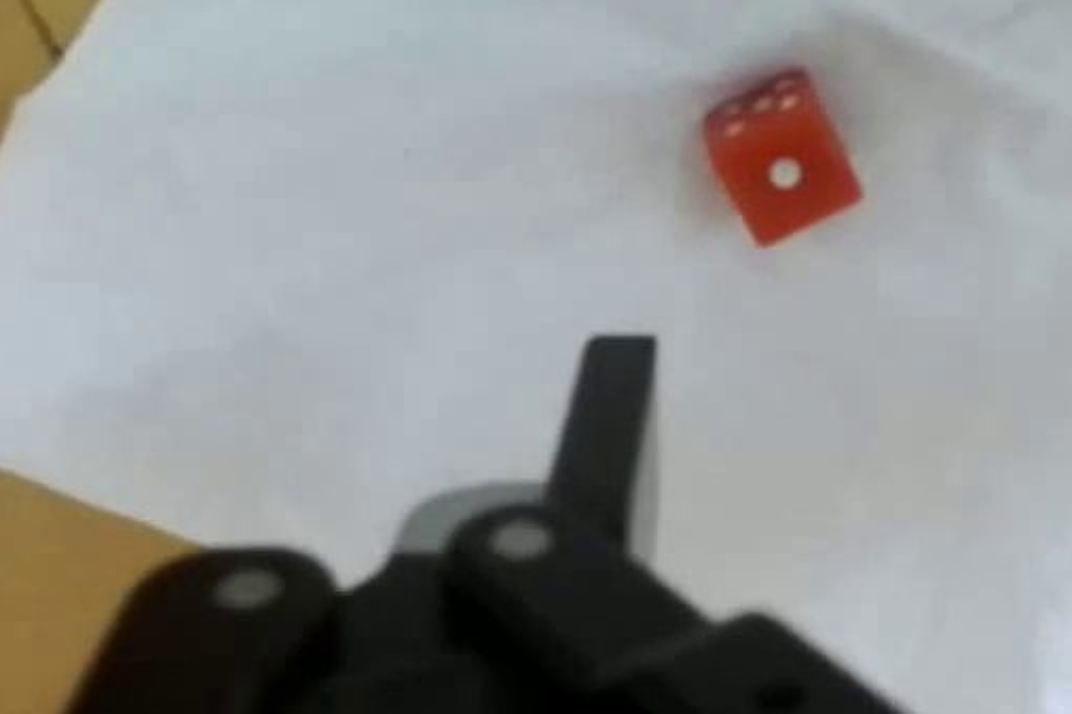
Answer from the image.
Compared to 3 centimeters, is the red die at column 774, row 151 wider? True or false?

false

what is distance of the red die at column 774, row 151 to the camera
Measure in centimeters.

18.7

